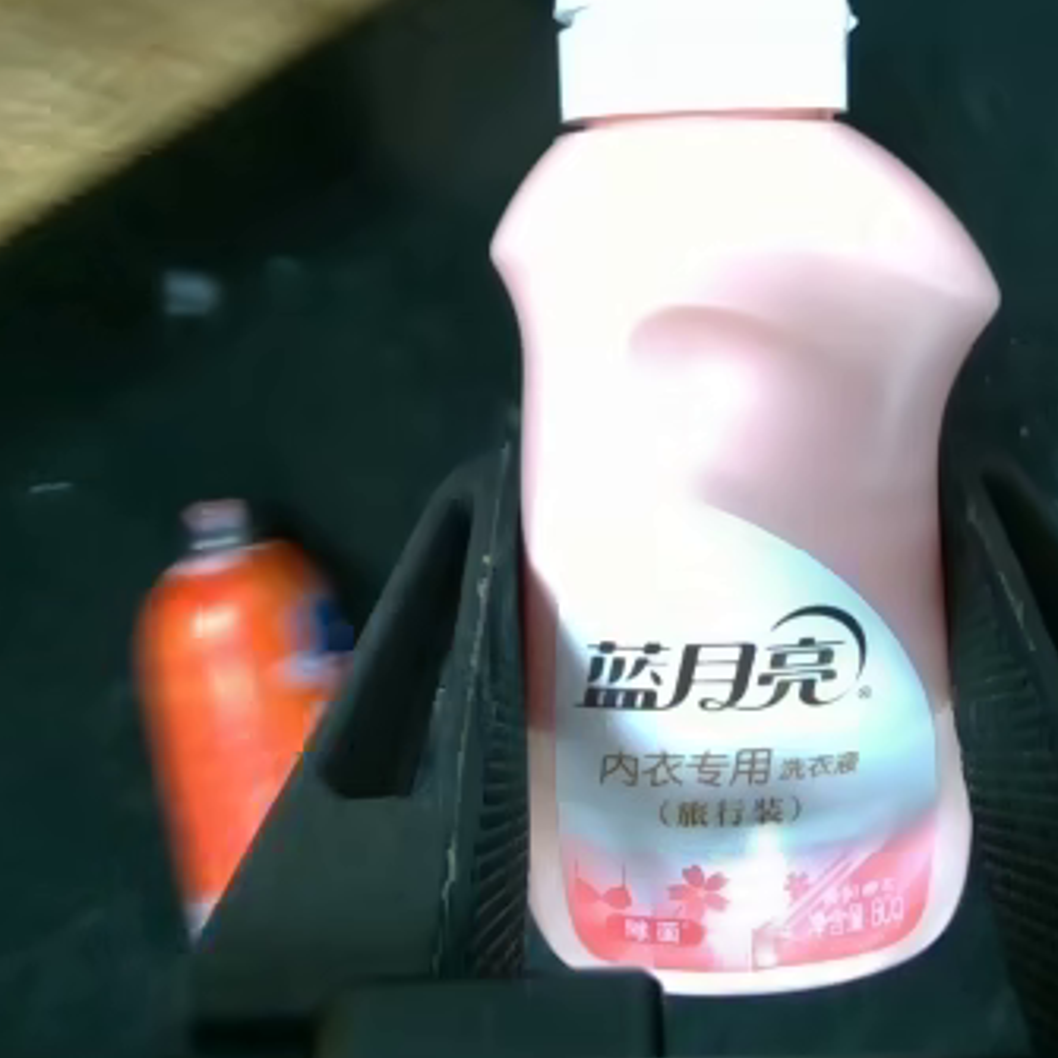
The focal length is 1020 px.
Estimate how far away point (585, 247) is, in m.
0.093
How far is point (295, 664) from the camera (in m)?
0.148
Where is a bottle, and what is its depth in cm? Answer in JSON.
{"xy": [753, 279], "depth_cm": 9.1}
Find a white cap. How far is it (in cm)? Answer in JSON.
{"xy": [709, 23], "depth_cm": 9.3}
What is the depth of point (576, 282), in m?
0.094
